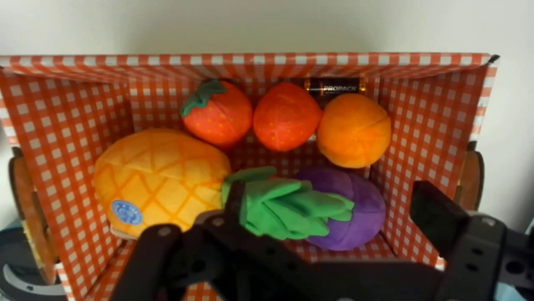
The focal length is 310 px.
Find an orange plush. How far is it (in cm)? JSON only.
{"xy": [353, 130], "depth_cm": 22.2}
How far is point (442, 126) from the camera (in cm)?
19.2
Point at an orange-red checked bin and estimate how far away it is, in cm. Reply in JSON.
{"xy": [54, 138], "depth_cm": 19.4}
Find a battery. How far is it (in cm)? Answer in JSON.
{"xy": [340, 85], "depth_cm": 24.0}
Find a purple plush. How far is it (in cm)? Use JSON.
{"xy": [367, 208], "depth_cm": 23.1}
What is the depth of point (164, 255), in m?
0.096
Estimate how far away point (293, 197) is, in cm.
19.7
